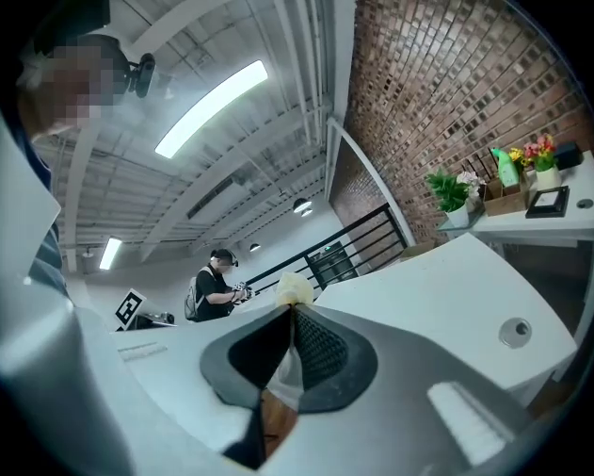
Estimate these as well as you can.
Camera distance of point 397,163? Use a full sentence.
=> Measured from the camera, point 397,163 is 127.4 cm away.
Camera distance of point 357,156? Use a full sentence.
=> Measured from the camera, point 357,156 is 201.5 cm away.
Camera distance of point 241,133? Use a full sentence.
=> Measured from the camera, point 241,133 is 173.8 cm away.
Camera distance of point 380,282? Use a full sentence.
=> Measured from the camera, point 380,282 is 54.5 cm away.
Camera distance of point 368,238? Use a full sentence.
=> Measured from the camera, point 368,238 is 376.9 cm away.
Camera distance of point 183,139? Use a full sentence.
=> Measured from the camera, point 183,139 is 87.5 cm away.
